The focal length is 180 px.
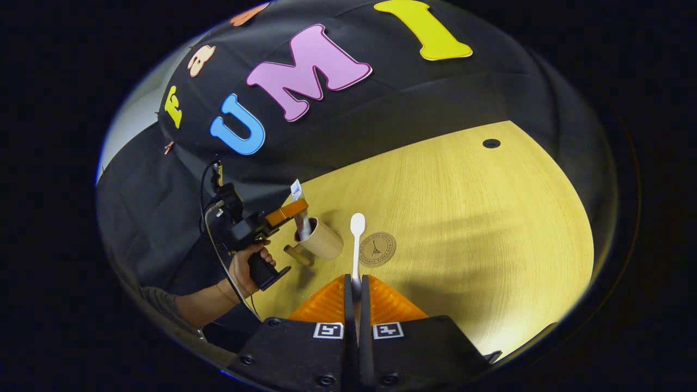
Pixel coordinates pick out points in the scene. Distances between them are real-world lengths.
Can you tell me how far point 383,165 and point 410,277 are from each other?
42.9 centimetres

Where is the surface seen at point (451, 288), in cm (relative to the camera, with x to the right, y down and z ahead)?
(15.5, 15.0, 20.4)

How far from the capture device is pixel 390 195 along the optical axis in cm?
45.9

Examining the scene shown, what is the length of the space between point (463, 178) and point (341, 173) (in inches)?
19.71

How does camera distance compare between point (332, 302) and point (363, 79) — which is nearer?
point (332, 302)

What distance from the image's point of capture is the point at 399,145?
590mm

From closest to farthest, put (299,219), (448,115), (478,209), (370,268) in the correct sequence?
(478,209) < (370,268) < (299,219) < (448,115)

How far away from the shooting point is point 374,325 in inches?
2.65

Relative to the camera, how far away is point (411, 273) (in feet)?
0.885

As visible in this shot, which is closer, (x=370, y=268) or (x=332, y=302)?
(x=332, y=302)

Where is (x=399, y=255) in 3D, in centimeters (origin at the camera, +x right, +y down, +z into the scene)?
(9.6, 11.7, 31.2)

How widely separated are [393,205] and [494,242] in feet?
0.847

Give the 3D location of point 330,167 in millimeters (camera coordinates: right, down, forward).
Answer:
(-82, -170, 768)

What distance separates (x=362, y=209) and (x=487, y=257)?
348 millimetres

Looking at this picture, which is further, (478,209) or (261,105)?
(261,105)

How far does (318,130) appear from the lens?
23.63 inches

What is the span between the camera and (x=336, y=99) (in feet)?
1.566

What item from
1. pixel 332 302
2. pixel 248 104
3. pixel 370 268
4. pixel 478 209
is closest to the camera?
pixel 332 302

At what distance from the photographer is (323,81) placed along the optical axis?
0.419 meters

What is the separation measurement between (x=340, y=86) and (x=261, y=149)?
48.0 centimetres

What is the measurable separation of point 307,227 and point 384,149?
43.9cm

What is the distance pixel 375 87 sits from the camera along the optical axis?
0.414 metres

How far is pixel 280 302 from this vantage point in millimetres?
393
